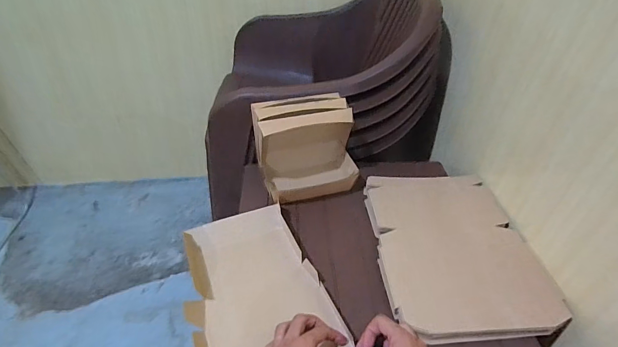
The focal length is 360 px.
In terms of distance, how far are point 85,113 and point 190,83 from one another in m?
0.443

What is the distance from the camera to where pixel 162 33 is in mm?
1267

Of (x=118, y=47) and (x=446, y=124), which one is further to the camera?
(x=118, y=47)

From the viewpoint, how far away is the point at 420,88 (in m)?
0.801

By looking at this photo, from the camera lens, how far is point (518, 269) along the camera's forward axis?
581 mm

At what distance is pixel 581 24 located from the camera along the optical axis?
0.500m

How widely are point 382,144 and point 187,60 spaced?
88.6cm

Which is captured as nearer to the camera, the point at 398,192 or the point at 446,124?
the point at 398,192

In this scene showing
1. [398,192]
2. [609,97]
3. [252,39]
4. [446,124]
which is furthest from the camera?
[252,39]

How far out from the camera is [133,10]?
3.964 feet

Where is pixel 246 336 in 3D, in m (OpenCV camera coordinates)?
(-0.088, 0.231, 0.503)

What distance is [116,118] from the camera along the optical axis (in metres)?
1.425

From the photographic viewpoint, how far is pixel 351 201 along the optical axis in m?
0.716

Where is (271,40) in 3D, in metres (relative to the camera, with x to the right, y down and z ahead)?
(-0.125, -0.436, 1.171)

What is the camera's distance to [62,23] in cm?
122.5

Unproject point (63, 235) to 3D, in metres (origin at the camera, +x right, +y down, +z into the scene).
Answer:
(-0.938, 0.236, 1.363)

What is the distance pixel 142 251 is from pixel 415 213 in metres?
1.097

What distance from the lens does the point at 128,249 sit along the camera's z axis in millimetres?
1345

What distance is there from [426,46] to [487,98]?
0.165 m

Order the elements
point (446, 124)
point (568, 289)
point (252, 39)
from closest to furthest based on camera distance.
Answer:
point (568, 289) → point (446, 124) → point (252, 39)

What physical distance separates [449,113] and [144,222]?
119.8 centimetres

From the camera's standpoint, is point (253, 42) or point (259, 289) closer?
point (259, 289)

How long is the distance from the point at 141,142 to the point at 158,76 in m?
0.324
